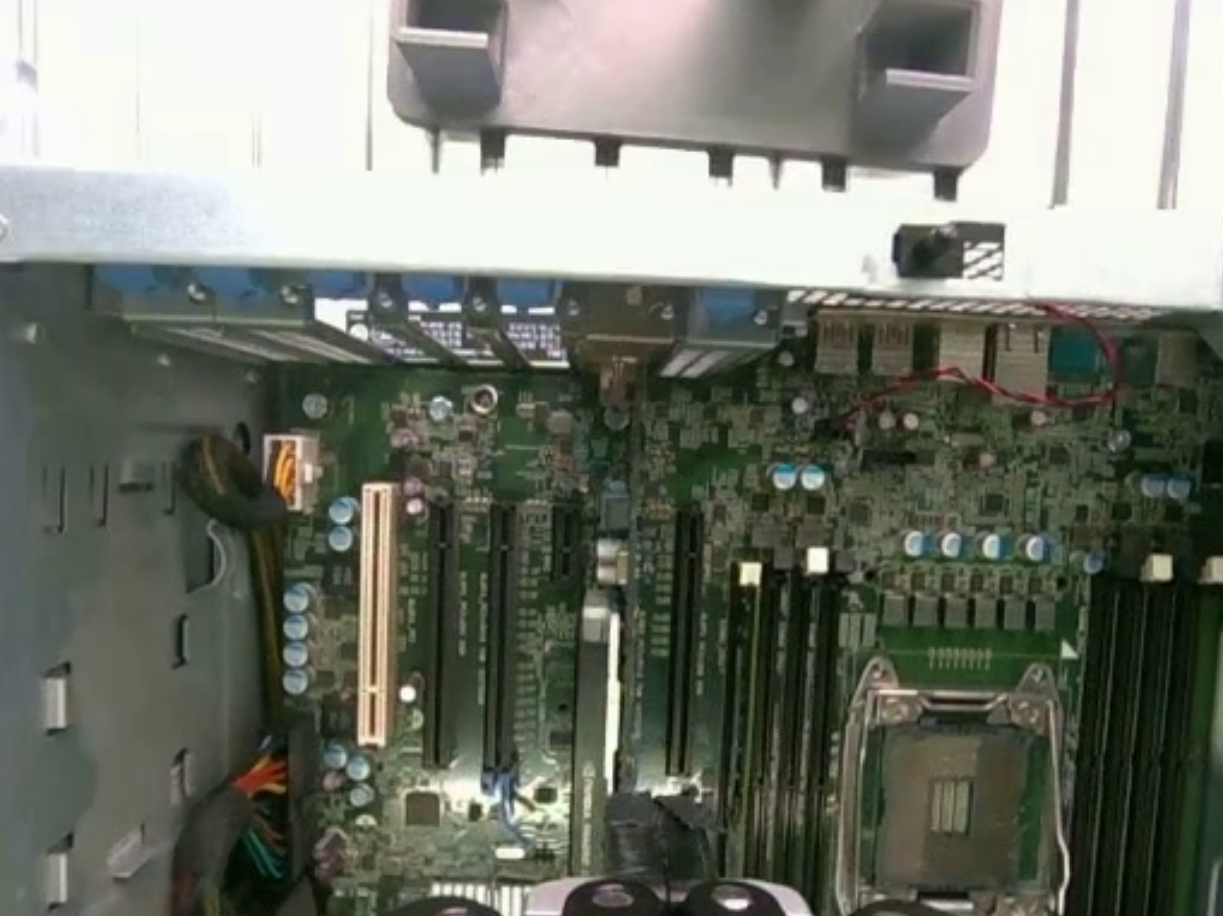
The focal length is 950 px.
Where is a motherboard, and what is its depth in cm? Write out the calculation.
Location: (782, 590)
Edges: (286, 606), (1198, 637)
Apparent span = √((1198 − 286)² + (637 − 606)²) = 913 px
Real span ≈ 30.8 cm
Depth = focal length × real span ÷ apparent span = 950 × 30.8 ÷ 913 = 32.0 cm
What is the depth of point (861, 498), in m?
0.32
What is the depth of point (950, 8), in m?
0.28
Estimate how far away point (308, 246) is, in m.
0.16
